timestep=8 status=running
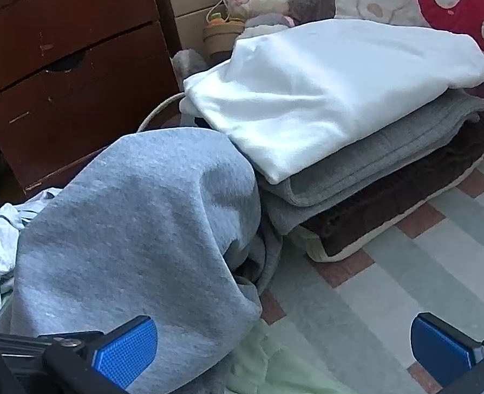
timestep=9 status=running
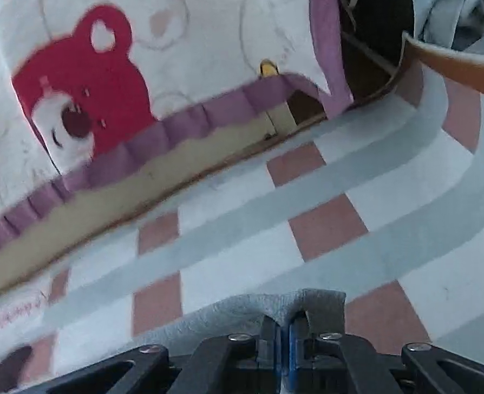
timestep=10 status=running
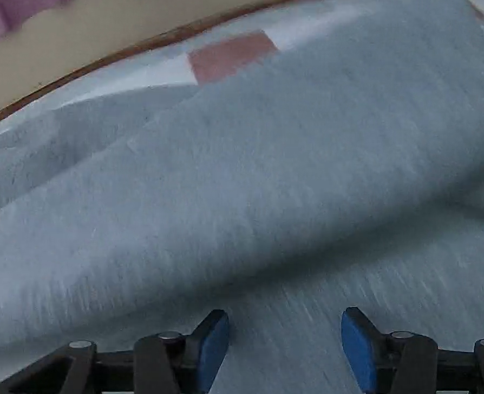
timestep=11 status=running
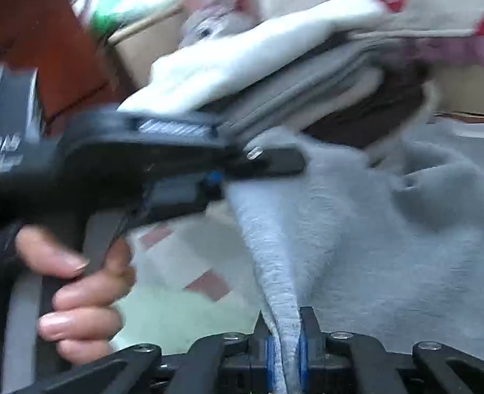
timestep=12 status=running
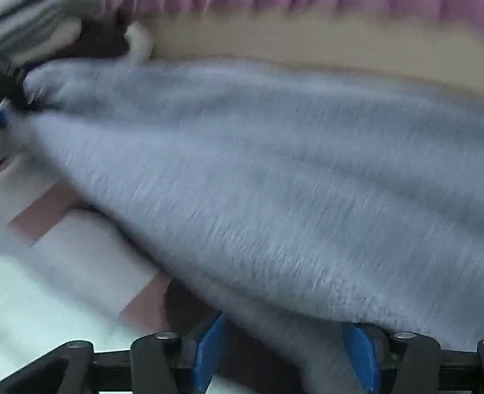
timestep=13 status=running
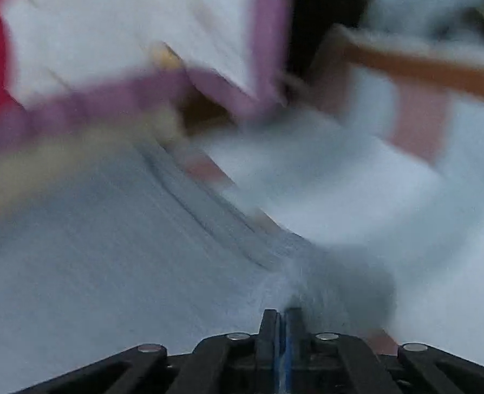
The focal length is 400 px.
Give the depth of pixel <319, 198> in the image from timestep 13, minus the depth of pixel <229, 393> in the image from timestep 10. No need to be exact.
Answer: 20 centimeters
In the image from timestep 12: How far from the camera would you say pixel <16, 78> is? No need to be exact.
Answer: 31 centimeters
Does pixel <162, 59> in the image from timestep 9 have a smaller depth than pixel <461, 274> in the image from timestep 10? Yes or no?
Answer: no
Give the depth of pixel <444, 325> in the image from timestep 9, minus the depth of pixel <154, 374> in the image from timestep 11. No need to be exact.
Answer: 18 centimeters
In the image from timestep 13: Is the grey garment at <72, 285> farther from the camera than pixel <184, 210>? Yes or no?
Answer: no
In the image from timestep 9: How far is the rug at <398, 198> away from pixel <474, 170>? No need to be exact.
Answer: 8 centimeters
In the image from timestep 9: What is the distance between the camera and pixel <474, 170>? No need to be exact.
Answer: 34 centimeters
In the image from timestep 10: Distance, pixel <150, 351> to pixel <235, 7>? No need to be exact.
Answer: 35 centimeters
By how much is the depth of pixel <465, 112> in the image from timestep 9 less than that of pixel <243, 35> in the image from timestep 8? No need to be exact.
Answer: 36 centimeters
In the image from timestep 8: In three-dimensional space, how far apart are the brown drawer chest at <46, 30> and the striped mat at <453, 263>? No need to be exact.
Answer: 69 centimeters
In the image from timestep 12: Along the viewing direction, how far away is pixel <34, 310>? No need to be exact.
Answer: 24 centimeters
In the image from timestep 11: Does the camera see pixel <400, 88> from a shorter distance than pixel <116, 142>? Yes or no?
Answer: no
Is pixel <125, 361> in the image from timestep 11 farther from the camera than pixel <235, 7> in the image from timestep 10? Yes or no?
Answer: no
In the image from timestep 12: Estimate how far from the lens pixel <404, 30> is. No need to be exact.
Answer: 39 centimeters
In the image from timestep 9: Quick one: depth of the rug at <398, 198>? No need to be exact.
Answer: 39 centimeters
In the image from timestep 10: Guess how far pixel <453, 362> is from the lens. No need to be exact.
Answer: 8 centimeters
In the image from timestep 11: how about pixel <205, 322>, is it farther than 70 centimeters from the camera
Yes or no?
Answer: no
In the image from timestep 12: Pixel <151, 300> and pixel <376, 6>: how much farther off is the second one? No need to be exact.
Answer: 15 centimeters
